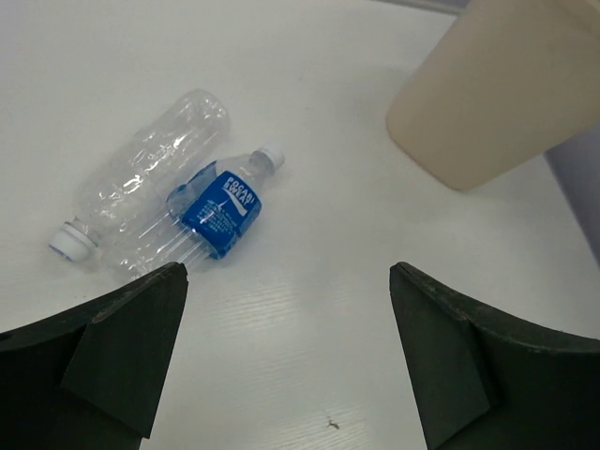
- With 30 centimeters more along my pointing direction, would I still be short of the blue-labelled bottle at <222, 212>?
A) No B) Yes
- A)
- Looking at the image, is the blue-labelled bottle at <222, 212> situated on the gripper's left or right?
A) left B) right
- A)
